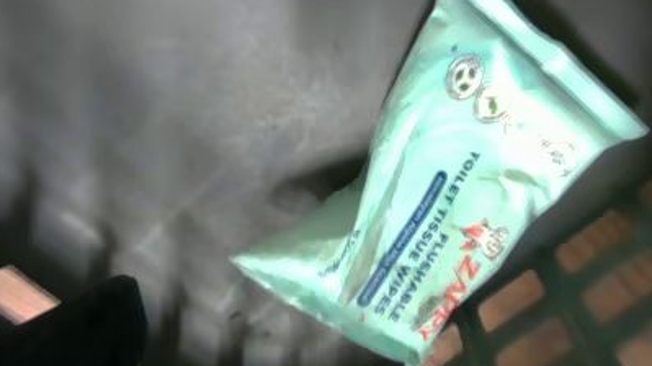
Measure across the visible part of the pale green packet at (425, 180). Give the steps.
True size ~ 12.4 cm
Edges: (304, 311), (554, 42)
Size in the image = sqrt((554 - 304)**2 + (311 - 42)**2) = 367 px
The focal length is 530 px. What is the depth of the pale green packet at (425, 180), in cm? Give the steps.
Depth = focal length * true size / size in the image = 530 * 12.4 / 367 = 17.9 cm
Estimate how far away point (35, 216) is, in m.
0.195
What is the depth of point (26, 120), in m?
0.186
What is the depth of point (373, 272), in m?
0.180
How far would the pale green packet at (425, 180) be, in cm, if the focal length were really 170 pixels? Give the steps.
Depth = focal length * true size / size in the image = 170 * 12.4 / 367 = 5.7 cm
